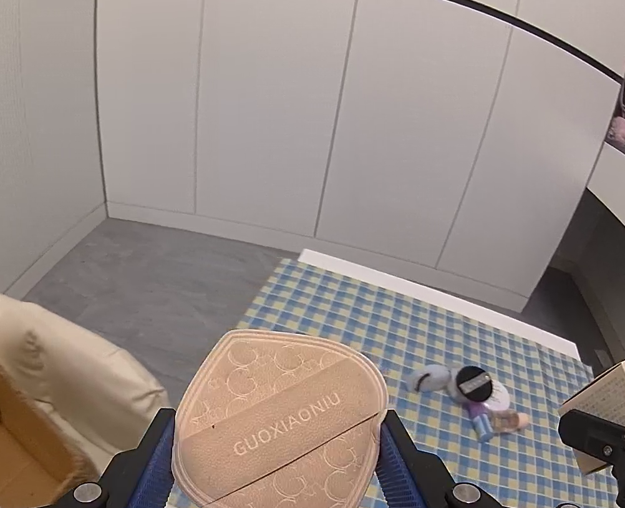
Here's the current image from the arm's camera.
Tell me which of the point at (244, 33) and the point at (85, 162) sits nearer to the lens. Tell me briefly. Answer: Looks like the point at (244, 33).
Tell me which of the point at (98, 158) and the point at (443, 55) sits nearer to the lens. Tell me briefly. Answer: Looks like the point at (443, 55).
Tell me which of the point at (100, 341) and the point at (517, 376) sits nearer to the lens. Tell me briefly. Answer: Looks like the point at (100, 341).
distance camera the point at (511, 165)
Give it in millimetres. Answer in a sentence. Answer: The camera is 1141 millimeters from the point at (511, 165).
